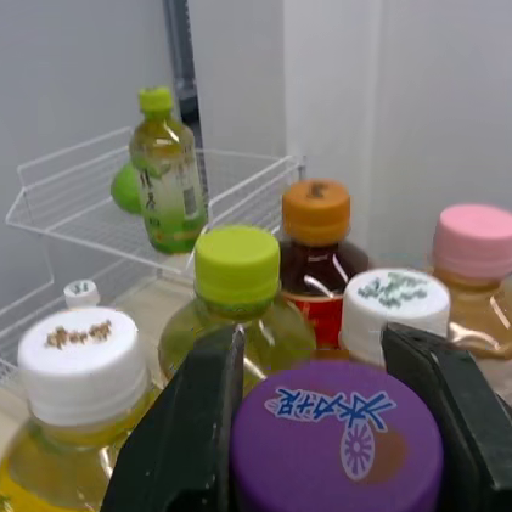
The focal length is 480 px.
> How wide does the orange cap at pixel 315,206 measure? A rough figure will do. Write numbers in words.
one inch
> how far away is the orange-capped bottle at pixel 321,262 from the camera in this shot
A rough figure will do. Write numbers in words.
eight inches
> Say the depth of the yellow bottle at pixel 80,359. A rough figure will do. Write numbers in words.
four inches
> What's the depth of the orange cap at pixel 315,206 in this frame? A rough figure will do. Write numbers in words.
eight inches
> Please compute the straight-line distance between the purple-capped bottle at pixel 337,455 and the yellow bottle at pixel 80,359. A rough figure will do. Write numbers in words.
three inches
